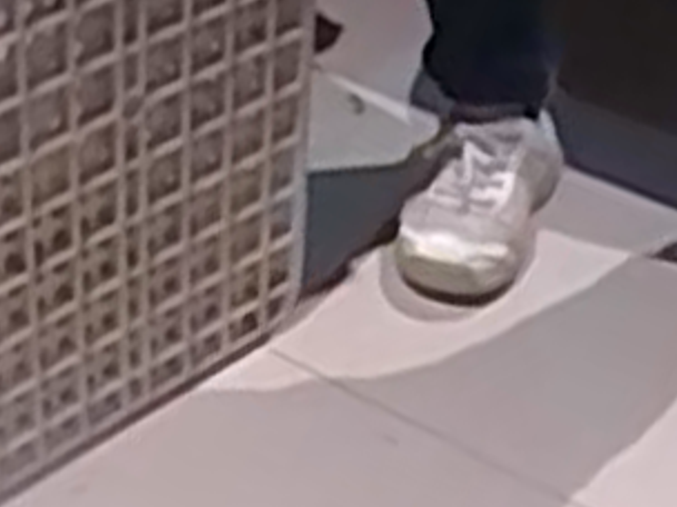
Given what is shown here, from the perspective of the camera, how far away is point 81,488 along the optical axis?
1.205 m

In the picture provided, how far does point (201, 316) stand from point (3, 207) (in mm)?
241

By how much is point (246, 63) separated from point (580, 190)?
47.8 centimetres

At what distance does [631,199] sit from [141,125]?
548 mm

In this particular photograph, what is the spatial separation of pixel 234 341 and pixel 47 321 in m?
0.208

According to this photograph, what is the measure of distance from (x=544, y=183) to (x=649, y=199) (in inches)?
4.89

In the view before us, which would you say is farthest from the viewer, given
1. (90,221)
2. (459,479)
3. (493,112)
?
(493,112)

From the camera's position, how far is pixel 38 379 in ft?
3.806

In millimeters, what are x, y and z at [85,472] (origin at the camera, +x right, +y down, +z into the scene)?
(-172, 149, 1216)

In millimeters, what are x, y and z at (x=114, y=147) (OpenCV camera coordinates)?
(-141, -66, 1113)

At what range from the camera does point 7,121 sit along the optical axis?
1.034 metres

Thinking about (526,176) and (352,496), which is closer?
(352,496)

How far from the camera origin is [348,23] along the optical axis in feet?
5.350

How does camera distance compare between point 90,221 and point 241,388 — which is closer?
point 90,221

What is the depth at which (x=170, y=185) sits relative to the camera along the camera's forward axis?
46.52 inches

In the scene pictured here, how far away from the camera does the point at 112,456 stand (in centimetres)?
123.3

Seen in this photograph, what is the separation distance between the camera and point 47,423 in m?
1.193

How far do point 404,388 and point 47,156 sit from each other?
1.132 feet

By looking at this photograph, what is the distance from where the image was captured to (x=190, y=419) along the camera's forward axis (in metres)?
1.275

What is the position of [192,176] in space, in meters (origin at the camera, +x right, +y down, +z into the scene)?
(-0.098, -0.051, 1.192)

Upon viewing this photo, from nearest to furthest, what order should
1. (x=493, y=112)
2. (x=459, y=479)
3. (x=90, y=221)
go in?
(x=90, y=221) < (x=459, y=479) < (x=493, y=112)

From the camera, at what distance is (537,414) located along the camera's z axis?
128.3 cm

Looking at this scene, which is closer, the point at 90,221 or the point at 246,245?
the point at 90,221
